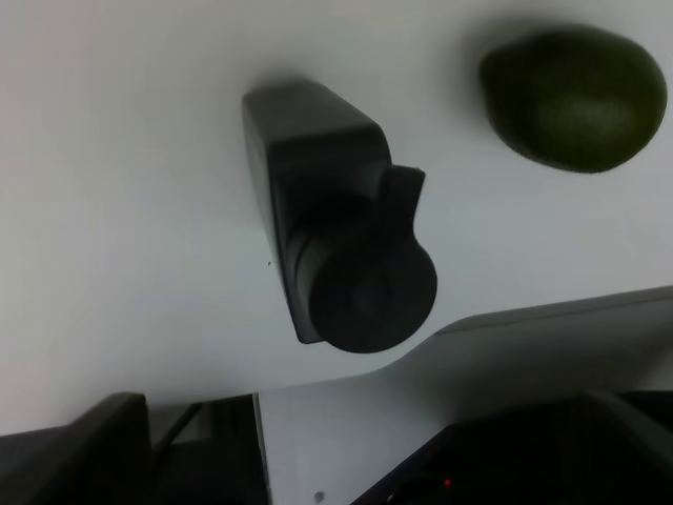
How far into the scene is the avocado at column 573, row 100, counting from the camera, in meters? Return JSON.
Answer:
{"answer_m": 0.247}
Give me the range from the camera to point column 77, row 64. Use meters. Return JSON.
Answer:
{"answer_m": 0.252}
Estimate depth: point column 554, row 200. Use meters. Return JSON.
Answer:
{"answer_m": 0.322}
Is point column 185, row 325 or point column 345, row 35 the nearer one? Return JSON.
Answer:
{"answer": "point column 345, row 35"}
